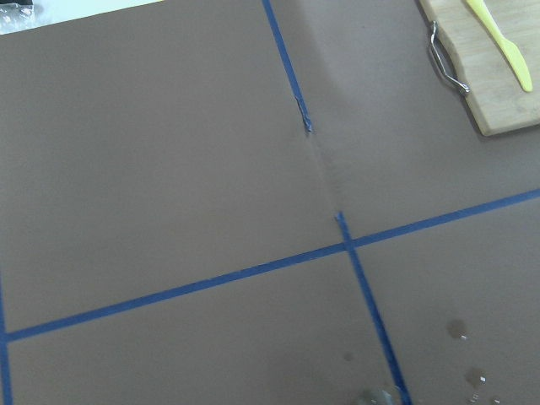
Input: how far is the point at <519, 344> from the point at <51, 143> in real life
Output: The direct distance between the point at <51, 143> and the point at <519, 344> works out to 597 mm.
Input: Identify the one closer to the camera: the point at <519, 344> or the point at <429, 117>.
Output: Of the point at <429, 117> and the point at <519, 344>, the one nearer the lens is the point at <519, 344>.
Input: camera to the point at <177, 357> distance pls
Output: The depth at the point at <177, 357> is 422 mm.
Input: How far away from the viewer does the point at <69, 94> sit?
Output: The distance between the lens and the point at <69, 94> is 510 mm.
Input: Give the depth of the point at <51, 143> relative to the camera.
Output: The distance from the camera to the point at <51, 143> is 491 mm.
